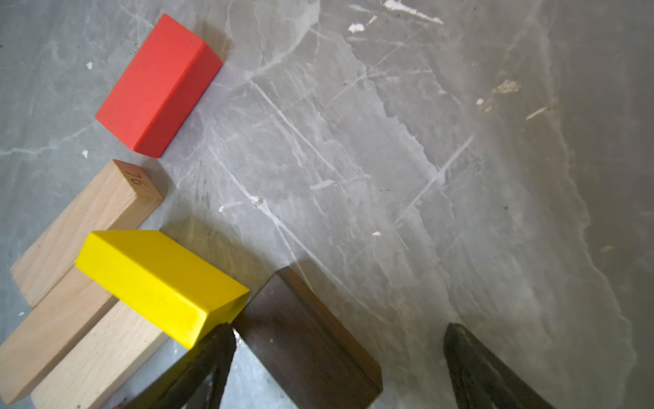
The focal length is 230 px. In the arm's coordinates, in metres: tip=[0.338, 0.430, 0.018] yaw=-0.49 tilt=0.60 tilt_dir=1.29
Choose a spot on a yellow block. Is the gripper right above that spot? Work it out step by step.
Yellow block: pixel (159, 283)
Going straight down, the gripper lands at: (335, 336)
Offset right in the picture ≈ -0.064 m
Offset up in the picture ≈ 0.022 m
Picture right, in the arm's axes = (cos(yaw), sin(yaw)) = (cos(-0.49), sin(-0.49)) = (0.882, -0.471)
Picture up, in the arm's axes = (-sin(yaw), cos(yaw)) = (0.471, 0.882)
Move = offset right · picture right + offset up · picture up = -0.064 · (0.882, -0.471) + 0.022 · (0.471, 0.882) = (-0.046, 0.050) m
Goal = tip + move = (0.338, 0.430) + (-0.046, 0.050) = (0.292, 0.480) m
Length of the move = √((-0.046)² + 0.050²) = 0.068 m
Lined up (within 0.02 m)? 0.068 ≥ 0.02, so no
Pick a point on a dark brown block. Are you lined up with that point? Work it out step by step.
Dark brown block: pixel (307, 340)
Going straight down, the gripper lands at: (335, 336)
Offset right in the picture ≈ -0.009 m
Offset up in the picture ≈ 0.002 m
Picture right, in the arm's axes = (cos(yaw), sin(yaw)) = (cos(-0.49), sin(-0.49)) = (0.882, -0.471)
Picture up, in the arm's axes = (-sin(yaw), cos(yaw)) = (0.471, 0.882)
Move = offset right · picture right + offset up · picture up = -0.009 · (0.882, -0.471) + 0.002 · (0.471, 0.882) = (-0.007, 0.006) m
Goal = tip + move = (0.338, 0.430) + (-0.007, 0.006) = (0.331, 0.436) m
Length of the move = √((-0.007)² + 0.006²) = 0.009 m
Lined up (within 0.02 m)? 0.009 < 0.02, so yes
